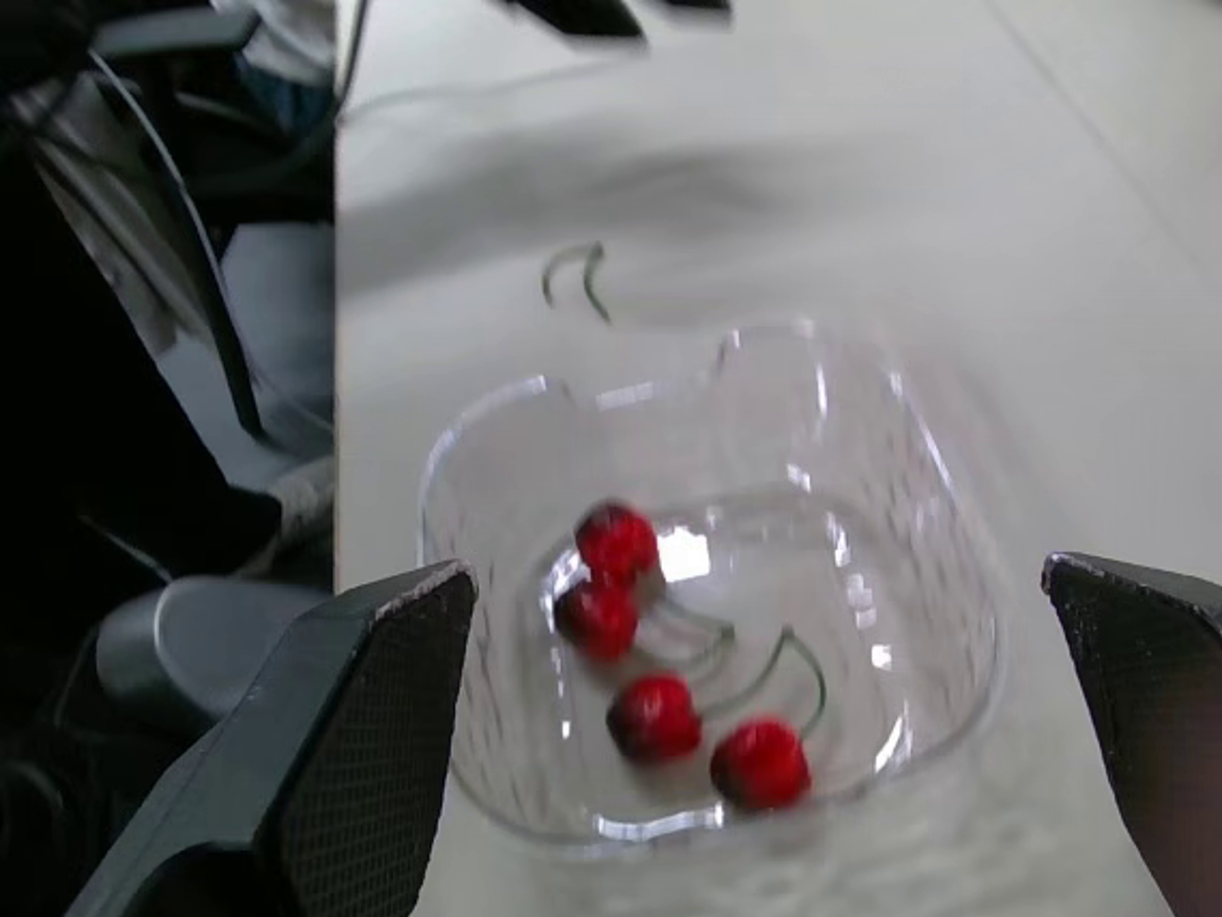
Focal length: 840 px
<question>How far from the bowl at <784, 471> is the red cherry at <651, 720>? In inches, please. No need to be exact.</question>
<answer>It comes to 5 in.</answer>
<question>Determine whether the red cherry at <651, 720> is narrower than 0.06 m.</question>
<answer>Yes</answer>
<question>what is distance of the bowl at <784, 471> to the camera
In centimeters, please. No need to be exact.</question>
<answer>It's about 34 cm away.</answer>
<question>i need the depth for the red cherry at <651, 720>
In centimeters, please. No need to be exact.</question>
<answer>That's 27 cm.</answer>
